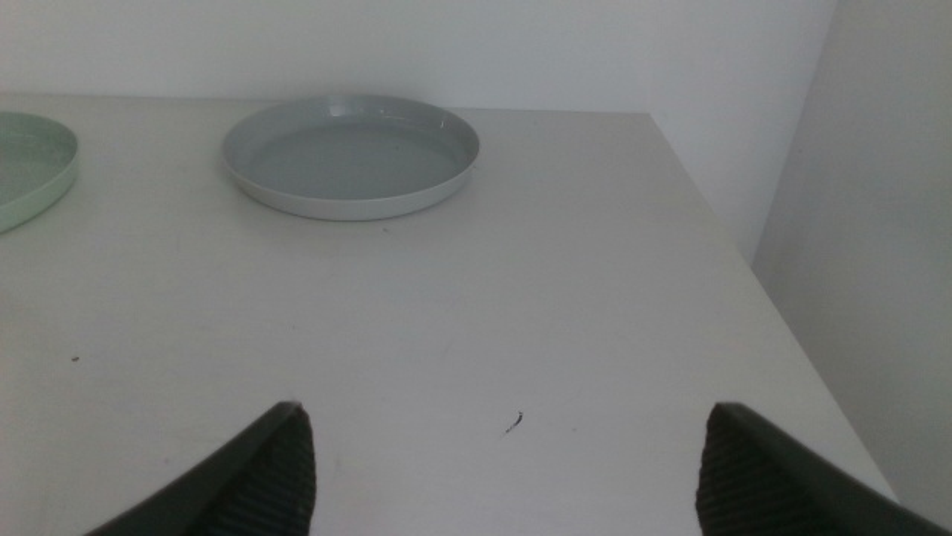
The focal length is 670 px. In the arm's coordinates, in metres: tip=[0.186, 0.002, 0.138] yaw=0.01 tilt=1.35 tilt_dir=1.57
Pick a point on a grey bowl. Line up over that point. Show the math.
Grey bowl: pixel (353, 154)
Where the gripper would land: below the image
Offset right in the image ≈ -0.100 m
Offset up in the image ≈ 0.409 m
Image right, in the arm's axes = (cos(yaw), sin(yaw)) = (cos(0.01), sin(0.01)) = (1.000, 0.010)
Image up, in the arm's axes = (-sin(yaw), cos(yaw)) = (-0.010, 1.000)
Move = offset right · image right + offset up · image up = -0.100 · (1.000, 0.010) + 0.409 · (-0.010, 1.000) = (-0.104, 0.408) m
New position = tip + move = (0.186, 0.002) + (-0.104, 0.408) = (0.082, 0.410) m
Length of the move = √((-0.104)² + 0.408²) = 0.421 m
Lined up to begin with (within 0.02 m)? 0.421 ≥ 0.02, so no
